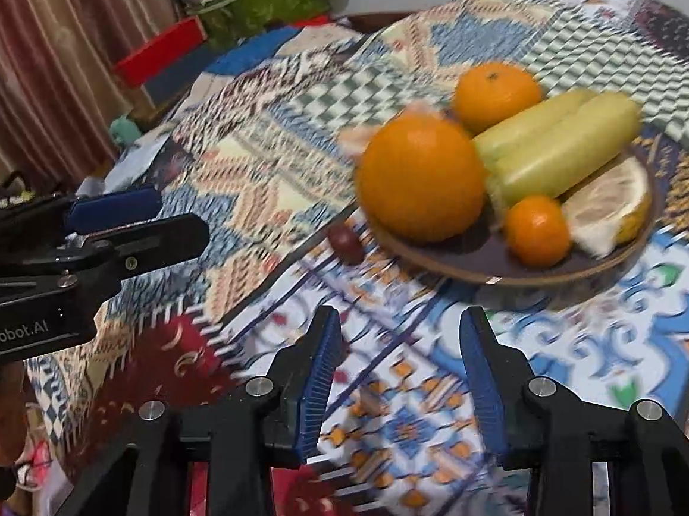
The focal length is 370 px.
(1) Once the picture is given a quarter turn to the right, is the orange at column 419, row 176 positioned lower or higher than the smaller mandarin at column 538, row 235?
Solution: higher
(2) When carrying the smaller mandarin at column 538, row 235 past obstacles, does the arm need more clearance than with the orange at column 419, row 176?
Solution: no
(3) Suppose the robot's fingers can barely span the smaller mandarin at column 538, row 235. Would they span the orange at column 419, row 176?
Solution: no
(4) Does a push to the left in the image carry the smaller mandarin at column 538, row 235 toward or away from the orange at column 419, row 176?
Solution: toward
